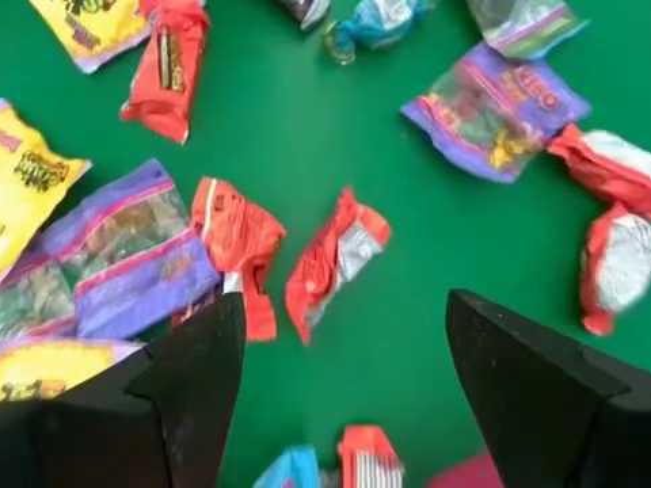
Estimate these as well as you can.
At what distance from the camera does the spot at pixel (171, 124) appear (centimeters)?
Approximately 23.2 cm.

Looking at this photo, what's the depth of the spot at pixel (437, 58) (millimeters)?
Approximately 266 mm.

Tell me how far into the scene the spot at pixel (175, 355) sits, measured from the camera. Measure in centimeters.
Approximately 6.9 cm.

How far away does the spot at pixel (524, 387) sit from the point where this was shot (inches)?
Approximately 3.0 in.

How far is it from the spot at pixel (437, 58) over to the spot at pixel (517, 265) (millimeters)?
Approximately 129 mm.

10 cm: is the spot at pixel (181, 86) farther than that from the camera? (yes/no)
Yes.

